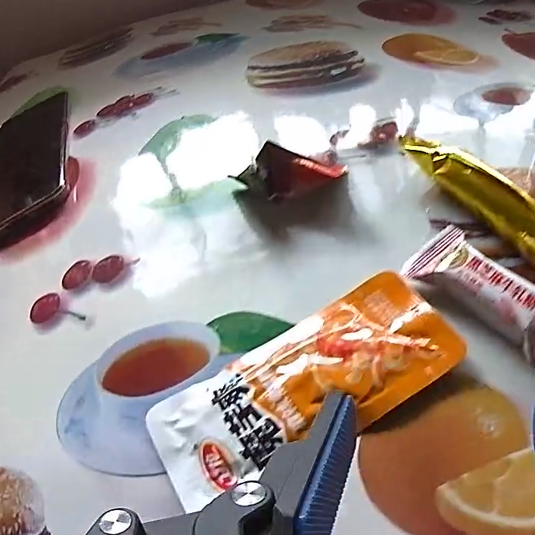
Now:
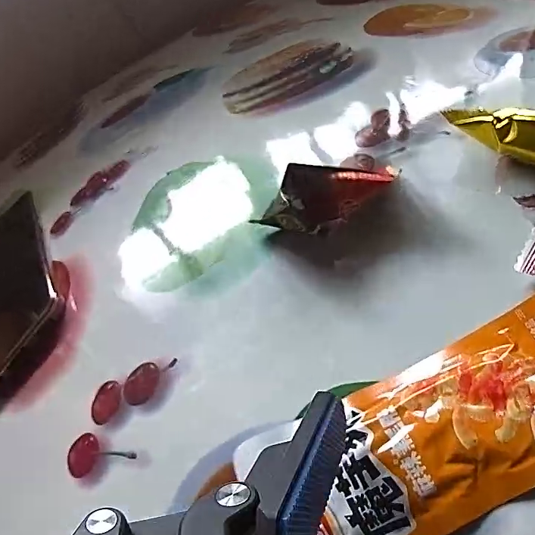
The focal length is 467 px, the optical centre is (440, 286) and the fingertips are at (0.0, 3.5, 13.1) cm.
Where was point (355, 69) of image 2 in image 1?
[358, 79]
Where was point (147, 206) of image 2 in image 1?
[157, 139]
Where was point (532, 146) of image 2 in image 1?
[456, 182]
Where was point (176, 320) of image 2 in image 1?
[149, 231]
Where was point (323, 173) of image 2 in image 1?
[289, 156]
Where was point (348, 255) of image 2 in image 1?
[288, 223]
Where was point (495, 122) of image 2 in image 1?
[433, 155]
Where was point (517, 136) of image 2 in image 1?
[447, 171]
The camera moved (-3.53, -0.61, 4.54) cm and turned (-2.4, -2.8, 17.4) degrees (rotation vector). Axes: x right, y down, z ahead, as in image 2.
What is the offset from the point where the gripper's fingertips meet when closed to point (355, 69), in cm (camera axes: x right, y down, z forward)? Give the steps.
Match in image 1: (358, 79)
Lens distortion: too large to triangulate
Depth by eye ≈ 26.2 cm
Right of the camera ≈ -5.3 cm
Down from the camera ≈ -13.3 cm
Offset = (right, down, depth) − fingertips = (-5.3, -13.3, 26.2) − (0.0, 3.5, 13.1) = (-5.3, -16.8, 13.1) cm
Between the fingers? no
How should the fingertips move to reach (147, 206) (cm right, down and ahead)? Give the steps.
Match in image 1: (157, 139)
Lens distortion: too large to triangulate
Depth by eye ≈ 21.2 cm
Right of the camera ≈ -15.7 cm
Down from the camera ≈ -4.3 cm
Offset = (right, down, depth) − fingertips = (-15.7, -4.3, 21.2) − (0.0, 3.5, 13.1) = (-15.7, -7.8, 8.1) cm
Between the fingers? no
